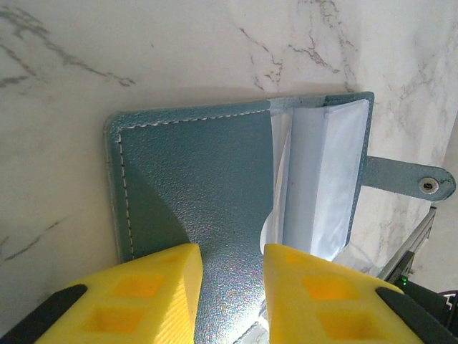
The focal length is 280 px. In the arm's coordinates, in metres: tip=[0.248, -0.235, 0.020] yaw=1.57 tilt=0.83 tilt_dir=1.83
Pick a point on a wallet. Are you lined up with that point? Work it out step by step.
Wallet: pixel (193, 179)
Going straight down, the gripper lands at: (212, 247)
Gap right in the picture: about -0.007 m
Gap up in the picture: about 0.028 m
Picture right, in the arm's axes = (cos(yaw), sin(yaw)) = (cos(1.57), sin(1.57)) = (0.001, 1.000)
Picture up, in the arm's axes = (-sin(yaw), cos(yaw)) = (-1.000, 0.001)
Move = gap right * picture right + gap up * picture up = -0.007 * (0.001, 1.000) + 0.028 * (-1.000, 0.001) = (-0.028, -0.007) m
Goal = tip + move = (0.248, -0.235) + (-0.028, -0.007) = (0.220, -0.242) m
Length of the move = sqrt((-0.028)^2 + (-0.007)^2) = 0.029 m
Lined up (within 0.02 m)? 0.029 >= 0.02, so no
